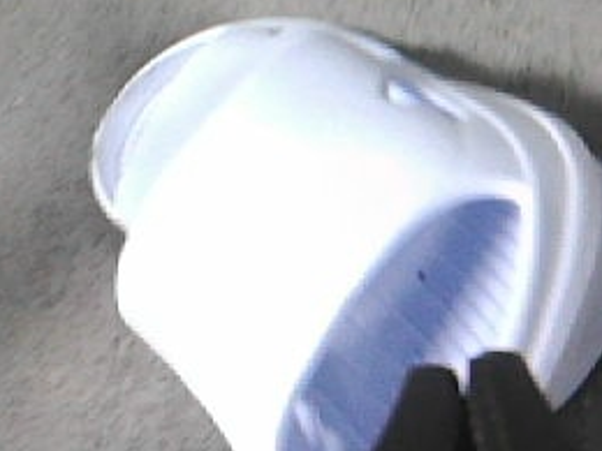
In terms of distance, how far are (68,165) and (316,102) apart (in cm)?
34.5

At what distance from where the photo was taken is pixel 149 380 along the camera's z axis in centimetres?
45.1

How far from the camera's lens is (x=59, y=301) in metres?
0.53

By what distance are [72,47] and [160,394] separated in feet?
0.84

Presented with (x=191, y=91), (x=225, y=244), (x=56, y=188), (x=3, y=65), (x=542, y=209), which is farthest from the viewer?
(x=3, y=65)

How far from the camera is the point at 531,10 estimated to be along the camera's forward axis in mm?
350

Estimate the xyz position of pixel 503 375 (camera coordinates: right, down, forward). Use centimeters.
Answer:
(1.9, 1.4, 10.7)

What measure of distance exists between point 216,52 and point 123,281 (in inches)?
5.05

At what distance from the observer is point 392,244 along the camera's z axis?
0.729 feet

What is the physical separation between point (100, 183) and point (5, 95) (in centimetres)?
26.2

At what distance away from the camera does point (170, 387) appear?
1.438ft

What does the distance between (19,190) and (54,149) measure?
0.106 ft

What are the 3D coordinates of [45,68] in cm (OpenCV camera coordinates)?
(-13.9, -8.8, 65.0)

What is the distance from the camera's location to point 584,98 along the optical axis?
31.9 cm

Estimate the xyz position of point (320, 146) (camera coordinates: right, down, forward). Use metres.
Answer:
(0.004, -0.017, 0.245)

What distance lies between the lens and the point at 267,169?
250 mm

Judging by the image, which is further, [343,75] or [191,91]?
[191,91]

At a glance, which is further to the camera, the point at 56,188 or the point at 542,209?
the point at 56,188

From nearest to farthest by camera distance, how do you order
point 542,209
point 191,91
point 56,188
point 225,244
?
1. point 542,209
2. point 225,244
3. point 191,91
4. point 56,188

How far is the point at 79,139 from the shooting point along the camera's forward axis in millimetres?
579

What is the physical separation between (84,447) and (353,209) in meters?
0.27

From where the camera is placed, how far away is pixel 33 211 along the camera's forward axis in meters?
0.59

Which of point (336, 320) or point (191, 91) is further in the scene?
point (191, 91)
